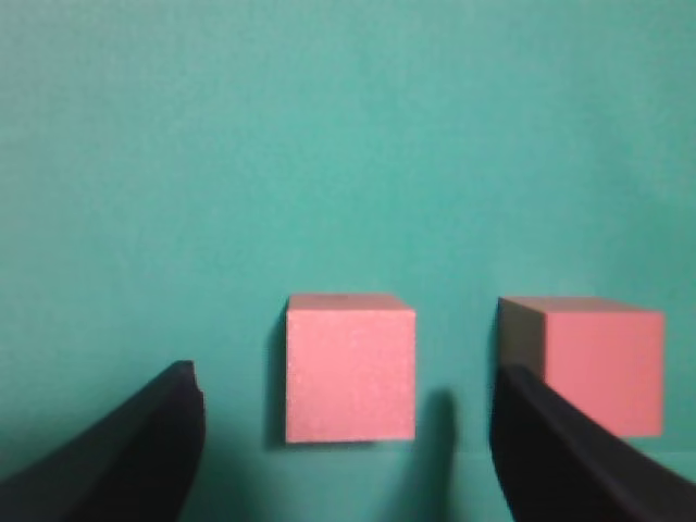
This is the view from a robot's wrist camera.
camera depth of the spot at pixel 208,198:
15 cm
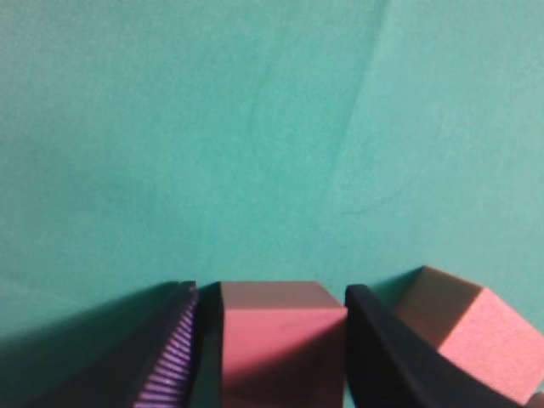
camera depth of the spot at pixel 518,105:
15 cm
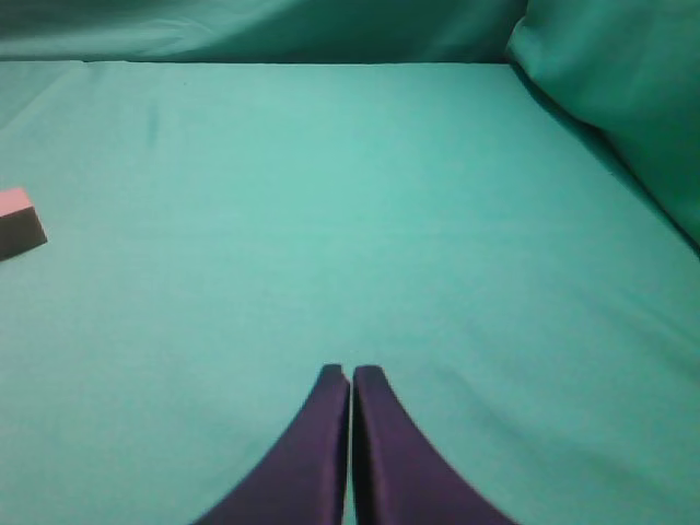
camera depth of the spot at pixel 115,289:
32 cm
